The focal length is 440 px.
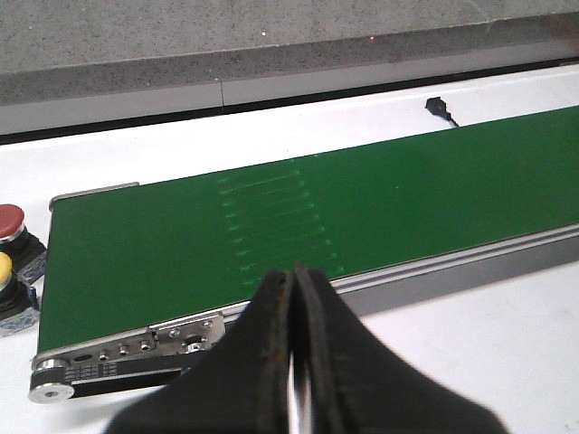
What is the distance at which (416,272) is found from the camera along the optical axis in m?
0.377

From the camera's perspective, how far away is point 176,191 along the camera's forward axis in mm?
421

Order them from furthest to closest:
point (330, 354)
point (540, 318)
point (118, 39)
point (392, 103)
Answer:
point (392, 103) > point (118, 39) > point (540, 318) > point (330, 354)

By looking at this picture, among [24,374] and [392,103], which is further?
[392,103]

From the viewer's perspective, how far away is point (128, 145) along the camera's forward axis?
56.7 centimetres

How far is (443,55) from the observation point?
2.077 feet

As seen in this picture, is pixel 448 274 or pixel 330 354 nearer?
pixel 330 354

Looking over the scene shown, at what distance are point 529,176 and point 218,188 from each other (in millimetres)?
309

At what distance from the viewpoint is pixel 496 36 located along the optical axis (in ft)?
2.064

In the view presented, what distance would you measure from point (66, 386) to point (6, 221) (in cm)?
16.5

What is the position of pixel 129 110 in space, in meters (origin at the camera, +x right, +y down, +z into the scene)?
(-0.208, -0.114, 0.582)

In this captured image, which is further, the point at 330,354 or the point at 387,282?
the point at 387,282

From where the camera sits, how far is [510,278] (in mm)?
448

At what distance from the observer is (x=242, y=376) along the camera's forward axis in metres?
0.065

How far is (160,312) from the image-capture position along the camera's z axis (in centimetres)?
33.5

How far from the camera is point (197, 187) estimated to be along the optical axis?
424 mm

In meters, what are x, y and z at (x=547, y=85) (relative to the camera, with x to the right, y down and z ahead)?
(0.382, -0.168, 0.669)

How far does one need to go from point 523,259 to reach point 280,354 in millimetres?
419

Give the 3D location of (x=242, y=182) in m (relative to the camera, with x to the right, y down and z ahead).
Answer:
(-0.047, -0.016, 0.431)

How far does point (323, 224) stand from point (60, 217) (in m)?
0.231

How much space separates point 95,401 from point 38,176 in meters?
0.286

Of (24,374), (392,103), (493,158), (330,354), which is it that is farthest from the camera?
(392,103)

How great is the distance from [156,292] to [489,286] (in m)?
0.314
